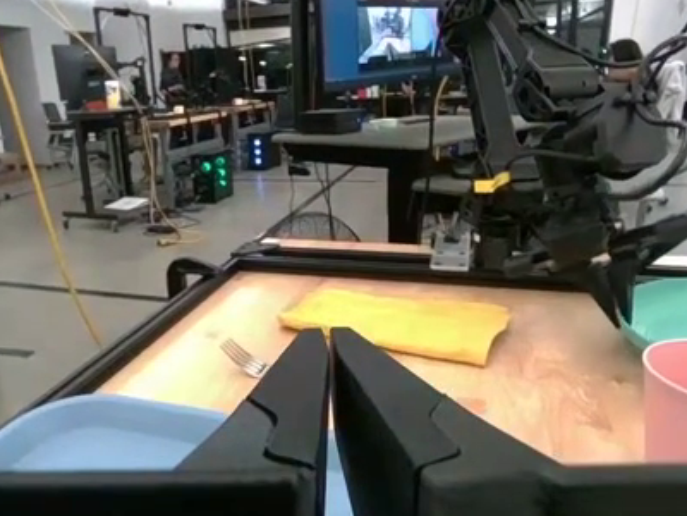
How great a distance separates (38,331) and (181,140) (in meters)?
2.891

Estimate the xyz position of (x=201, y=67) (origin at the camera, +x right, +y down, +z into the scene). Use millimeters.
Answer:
(-1369, -1825, 5181)

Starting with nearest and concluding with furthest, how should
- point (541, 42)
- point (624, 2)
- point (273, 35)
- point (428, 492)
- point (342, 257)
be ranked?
point (428, 492), point (541, 42), point (342, 257), point (624, 2), point (273, 35)

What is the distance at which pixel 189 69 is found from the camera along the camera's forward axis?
16.793ft

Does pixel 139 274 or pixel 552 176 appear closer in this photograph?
pixel 552 176

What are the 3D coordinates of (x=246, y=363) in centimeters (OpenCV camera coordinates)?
(-10.0, 10.7, 55.6)

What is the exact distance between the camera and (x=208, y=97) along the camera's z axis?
5.257 m

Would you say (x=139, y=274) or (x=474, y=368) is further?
(x=139, y=274)

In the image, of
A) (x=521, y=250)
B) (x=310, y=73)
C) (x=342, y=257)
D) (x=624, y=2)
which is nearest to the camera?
(x=521, y=250)

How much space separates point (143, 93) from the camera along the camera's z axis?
4.835m

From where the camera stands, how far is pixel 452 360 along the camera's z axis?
57.7 centimetres

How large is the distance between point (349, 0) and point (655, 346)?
106.8cm

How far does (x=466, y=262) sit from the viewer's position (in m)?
0.802

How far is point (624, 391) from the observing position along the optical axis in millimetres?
529

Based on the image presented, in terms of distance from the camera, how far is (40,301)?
318.0cm

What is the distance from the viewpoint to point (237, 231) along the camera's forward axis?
4.402 m

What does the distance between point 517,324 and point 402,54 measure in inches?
36.20

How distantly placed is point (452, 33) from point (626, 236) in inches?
13.52

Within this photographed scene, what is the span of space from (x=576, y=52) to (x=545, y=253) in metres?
0.222

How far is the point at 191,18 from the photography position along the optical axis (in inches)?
216.03

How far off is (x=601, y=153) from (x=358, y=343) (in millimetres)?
497

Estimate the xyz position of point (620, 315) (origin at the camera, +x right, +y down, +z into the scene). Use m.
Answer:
(0.278, 0.058, 0.606)

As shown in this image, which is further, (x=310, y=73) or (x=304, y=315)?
(x=310, y=73)
